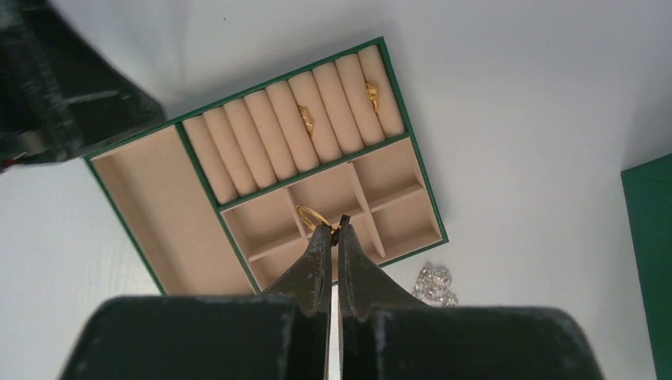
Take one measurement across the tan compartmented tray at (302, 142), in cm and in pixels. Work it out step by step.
True size: about 21.3 cm
Opposite edges: (135, 243), (415, 139)
Size in the image = sqrt((415 - 135)^2 + (243 - 139)^2) = 299 px
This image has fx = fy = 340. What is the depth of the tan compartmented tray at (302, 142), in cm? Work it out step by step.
Distance from the camera = focal length * true size / size in the image = 340 * 21.3 / 299 = 24.2 cm
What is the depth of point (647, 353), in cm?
32.3
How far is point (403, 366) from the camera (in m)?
0.029
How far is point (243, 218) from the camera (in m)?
0.258
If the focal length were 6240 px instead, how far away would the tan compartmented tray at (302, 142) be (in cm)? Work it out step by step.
Distance from the camera = focal length * true size / size in the image = 6240 * 21.3 / 299 = 444.5 cm
